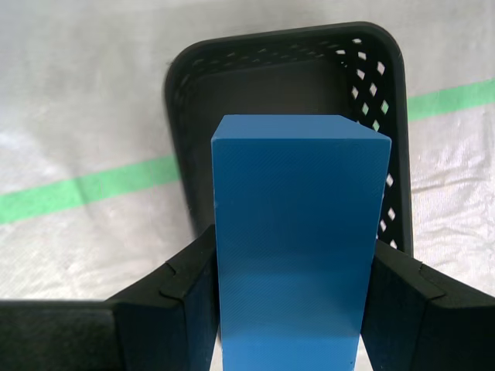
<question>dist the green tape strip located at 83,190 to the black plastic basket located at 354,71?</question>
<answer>The green tape strip located at 83,190 and the black plastic basket located at 354,71 sit about 0.206 m from each other.</answer>
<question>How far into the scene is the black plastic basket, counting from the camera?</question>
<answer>From where the picture was taken, the black plastic basket is about 0.212 m away.</answer>
